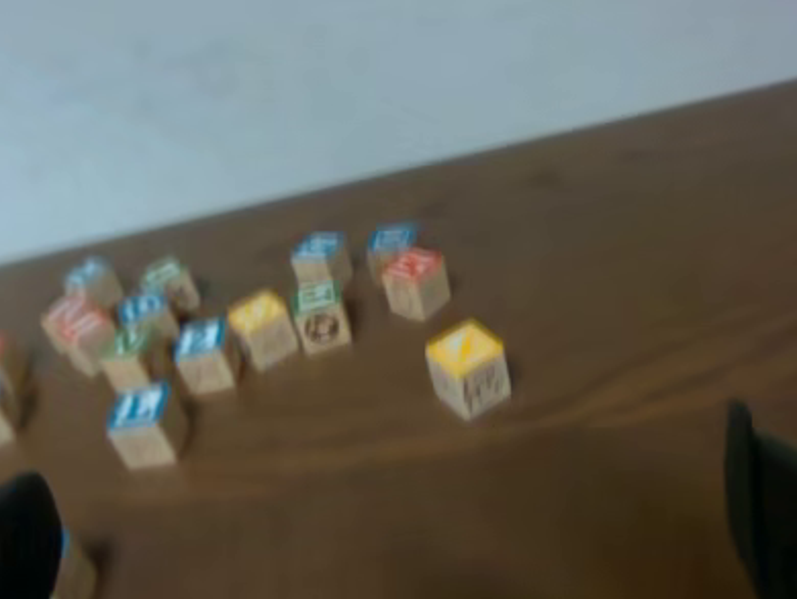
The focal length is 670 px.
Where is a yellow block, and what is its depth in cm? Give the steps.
Location: (469, 344)
Opposite edges: (438, 363), (492, 333)
Size in pixels = √((492 - 438)² + (363 - 333)²) = 62 px
Actual size ≈ 3.2 cm
Distance = focal length · actual size / size in pixels = 670 · 3.2 / 62 = 34.6 cm
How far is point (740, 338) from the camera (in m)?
0.340
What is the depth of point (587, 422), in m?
0.319
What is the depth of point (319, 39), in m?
0.564
